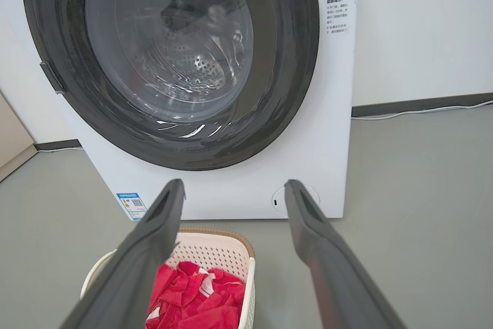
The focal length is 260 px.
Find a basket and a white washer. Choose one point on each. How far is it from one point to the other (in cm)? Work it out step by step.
Basket: at (213, 247), depth ≈ 54.3 cm
White washer: at (231, 124), depth ≈ 48.4 cm
Gap across the image ≈ 25.4 cm
Depth gap = 54.3 - 48.4 = 5.9 cm
Straight-line distance = √(gap across the image² + depth gap²) = √(25.4² + 5.9²) = 26.1 cm
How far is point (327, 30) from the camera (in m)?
0.395
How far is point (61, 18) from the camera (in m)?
0.453
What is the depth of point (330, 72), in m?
0.427
